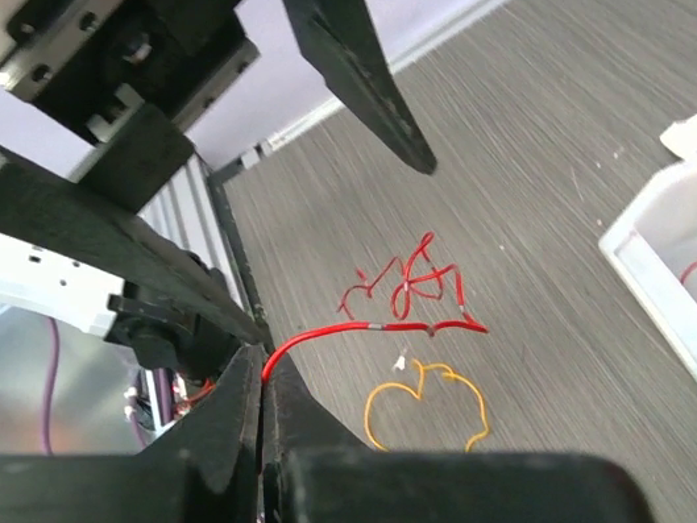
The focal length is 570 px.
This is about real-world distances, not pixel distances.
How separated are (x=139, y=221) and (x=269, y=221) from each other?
41.7cm

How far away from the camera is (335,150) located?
637 millimetres

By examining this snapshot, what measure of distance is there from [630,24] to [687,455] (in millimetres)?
389

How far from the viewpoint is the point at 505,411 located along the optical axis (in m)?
0.424

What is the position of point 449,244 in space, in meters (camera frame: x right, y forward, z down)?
(0.086, 0.516, -0.014)

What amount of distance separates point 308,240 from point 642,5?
1.224 ft

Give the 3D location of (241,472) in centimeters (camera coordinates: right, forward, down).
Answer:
(-1.3, 6.8, 2.6)

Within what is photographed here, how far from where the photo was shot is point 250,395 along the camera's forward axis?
10.4 centimetres

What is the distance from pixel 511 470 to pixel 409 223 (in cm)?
51.4

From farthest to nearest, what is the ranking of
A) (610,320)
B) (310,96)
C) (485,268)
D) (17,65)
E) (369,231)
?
(310,96)
(369,231)
(485,268)
(610,320)
(17,65)

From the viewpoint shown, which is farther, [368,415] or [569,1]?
[569,1]

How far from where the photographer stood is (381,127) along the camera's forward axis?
21.7cm

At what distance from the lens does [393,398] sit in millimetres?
460

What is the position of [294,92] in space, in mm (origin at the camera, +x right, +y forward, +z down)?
(-71, 737, -215)

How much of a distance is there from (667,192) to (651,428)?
0.150 metres

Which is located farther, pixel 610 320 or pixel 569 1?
pixel 569 1

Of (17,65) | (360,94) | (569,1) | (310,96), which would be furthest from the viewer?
(310,96)

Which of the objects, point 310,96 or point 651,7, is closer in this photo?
point 651,7

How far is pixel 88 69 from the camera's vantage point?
6.84 inches

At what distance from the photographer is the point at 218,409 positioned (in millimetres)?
95

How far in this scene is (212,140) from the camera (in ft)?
2.442

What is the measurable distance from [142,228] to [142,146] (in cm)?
3.0

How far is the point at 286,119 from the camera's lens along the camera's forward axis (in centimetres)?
75.1
